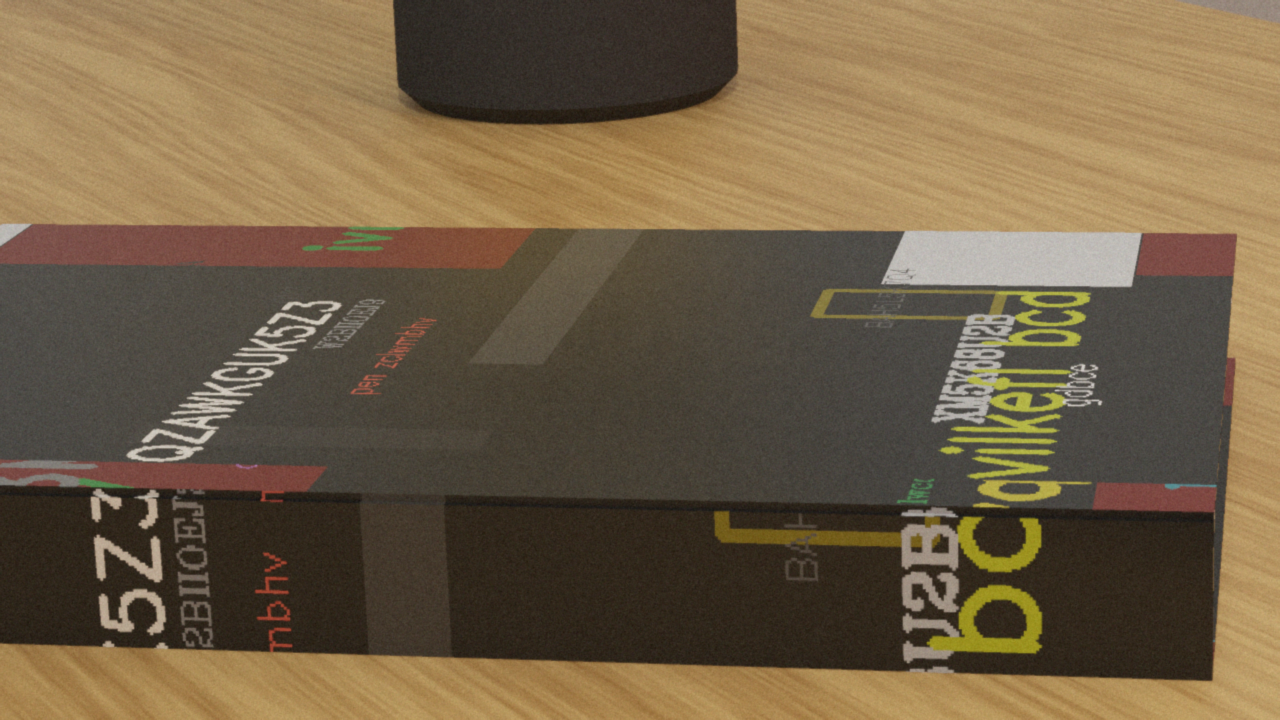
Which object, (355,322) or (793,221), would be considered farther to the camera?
(793,221)

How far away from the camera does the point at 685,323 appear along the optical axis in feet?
1.64

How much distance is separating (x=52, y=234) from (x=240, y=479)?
142 millimetres

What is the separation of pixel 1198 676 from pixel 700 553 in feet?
0.20

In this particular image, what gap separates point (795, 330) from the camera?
49.5 cm

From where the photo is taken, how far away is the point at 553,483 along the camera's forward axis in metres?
0.43

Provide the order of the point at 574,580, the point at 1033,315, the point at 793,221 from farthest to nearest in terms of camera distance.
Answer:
the point at 793,221, the point at 1033,315, the point at 574,580

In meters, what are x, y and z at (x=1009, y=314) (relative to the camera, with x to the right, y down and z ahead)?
(0.052, -0.006, 0.499)

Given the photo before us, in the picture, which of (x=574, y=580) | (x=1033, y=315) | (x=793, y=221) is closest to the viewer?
(x=574, y=580)

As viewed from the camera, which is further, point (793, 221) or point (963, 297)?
point (793, 221)

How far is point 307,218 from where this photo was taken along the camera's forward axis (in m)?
0.66

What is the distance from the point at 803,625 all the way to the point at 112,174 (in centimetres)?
31.6

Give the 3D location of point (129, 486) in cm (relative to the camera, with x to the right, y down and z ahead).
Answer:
(-6.3, 1.6, 43.6)

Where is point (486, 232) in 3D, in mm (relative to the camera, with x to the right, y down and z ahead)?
(-24, -20, 558)

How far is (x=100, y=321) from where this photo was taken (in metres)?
0.51

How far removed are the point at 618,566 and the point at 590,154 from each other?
28.9cm

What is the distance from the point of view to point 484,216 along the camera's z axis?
0.66 m

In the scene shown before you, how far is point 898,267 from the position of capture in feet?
1.73

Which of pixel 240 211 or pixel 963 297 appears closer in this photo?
pixel 963 297

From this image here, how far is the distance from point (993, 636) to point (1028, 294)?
0.329 ft

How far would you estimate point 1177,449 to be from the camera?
43.5 cm

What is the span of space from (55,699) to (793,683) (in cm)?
8.9

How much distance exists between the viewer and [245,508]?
1.418 feet
